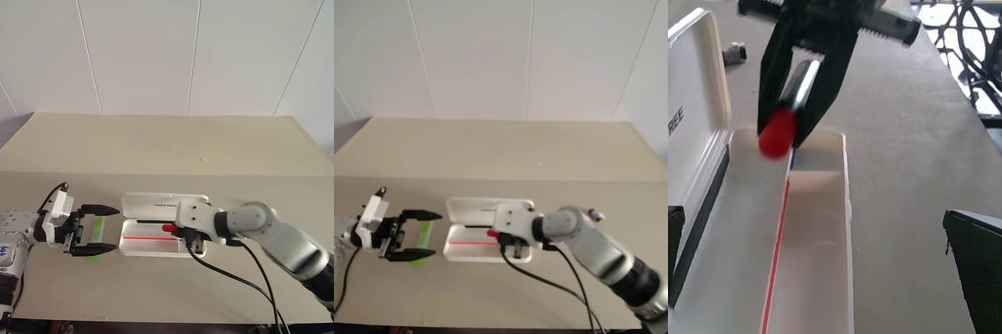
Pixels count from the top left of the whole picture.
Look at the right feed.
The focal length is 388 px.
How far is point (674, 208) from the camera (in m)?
0.101
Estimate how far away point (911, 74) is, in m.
0.422
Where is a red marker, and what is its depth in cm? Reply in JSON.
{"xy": [781, 132], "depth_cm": 20.6}
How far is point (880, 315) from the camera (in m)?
0.174
